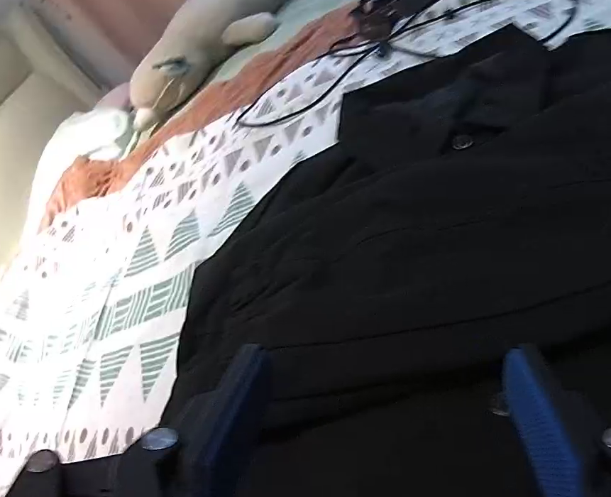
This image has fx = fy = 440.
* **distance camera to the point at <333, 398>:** 223 mm
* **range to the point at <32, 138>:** 1206 mm
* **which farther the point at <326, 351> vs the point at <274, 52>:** the point at <274, 52>
